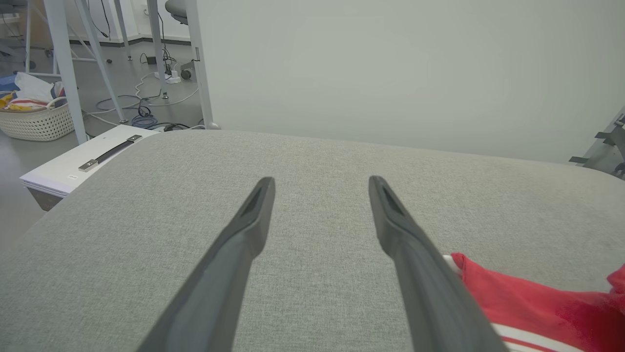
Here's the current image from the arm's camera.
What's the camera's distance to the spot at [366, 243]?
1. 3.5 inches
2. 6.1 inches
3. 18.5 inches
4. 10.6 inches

4

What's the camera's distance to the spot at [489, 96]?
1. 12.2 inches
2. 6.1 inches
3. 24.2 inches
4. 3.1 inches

3

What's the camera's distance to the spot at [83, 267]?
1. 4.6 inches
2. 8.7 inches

2

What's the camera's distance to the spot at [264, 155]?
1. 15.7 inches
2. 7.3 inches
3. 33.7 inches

1

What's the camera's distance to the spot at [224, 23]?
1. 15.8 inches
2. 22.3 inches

2

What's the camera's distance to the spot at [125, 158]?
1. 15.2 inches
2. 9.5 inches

1

